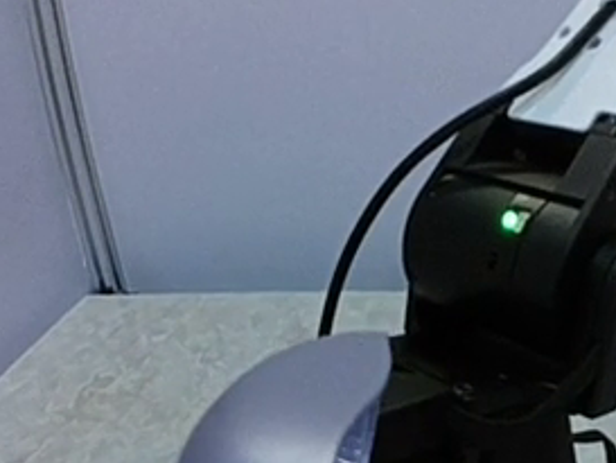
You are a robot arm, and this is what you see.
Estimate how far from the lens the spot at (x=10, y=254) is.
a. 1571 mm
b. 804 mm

b

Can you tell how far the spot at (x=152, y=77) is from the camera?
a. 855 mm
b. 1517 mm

a

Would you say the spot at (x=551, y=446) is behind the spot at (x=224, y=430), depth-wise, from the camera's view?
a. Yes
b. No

a

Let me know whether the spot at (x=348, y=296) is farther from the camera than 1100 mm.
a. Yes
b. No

b

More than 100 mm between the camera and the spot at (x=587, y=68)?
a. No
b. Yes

b

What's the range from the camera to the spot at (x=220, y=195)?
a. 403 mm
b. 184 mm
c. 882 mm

c

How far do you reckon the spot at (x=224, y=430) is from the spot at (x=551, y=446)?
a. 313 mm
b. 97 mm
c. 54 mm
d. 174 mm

d

